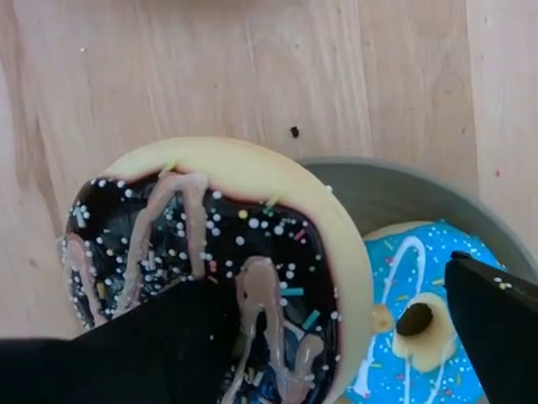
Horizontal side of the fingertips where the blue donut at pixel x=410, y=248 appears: right
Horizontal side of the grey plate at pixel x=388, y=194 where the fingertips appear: left
